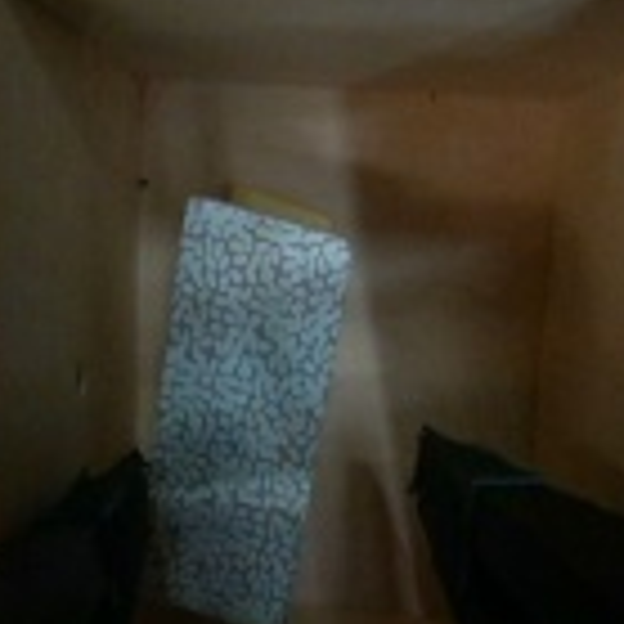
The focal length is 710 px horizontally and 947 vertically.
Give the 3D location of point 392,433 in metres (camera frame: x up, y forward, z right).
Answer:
(-0.024, 0.186, 0.021)

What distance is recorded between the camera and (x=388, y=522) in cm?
18.7

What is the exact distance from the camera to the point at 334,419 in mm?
185

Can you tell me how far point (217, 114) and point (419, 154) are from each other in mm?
51

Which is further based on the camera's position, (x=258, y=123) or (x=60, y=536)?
(x=258, y=123)

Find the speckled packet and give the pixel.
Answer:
[249, 406]

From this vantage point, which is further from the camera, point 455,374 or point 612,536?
point 455,374

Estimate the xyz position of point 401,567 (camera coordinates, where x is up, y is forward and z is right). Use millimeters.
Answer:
(-52, 188, 24)

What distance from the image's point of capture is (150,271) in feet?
0.590

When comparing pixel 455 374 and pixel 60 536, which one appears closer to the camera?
pixel 60 536

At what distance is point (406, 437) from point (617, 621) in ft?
0.337

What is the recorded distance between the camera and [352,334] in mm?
185

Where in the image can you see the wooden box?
(42, 496)

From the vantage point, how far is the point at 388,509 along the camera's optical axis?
0.187 metres

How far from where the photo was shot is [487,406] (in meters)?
0.187

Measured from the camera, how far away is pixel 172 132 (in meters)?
0.179

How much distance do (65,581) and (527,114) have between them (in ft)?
0.467

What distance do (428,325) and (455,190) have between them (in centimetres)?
2.6

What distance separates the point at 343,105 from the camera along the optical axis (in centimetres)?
18.1
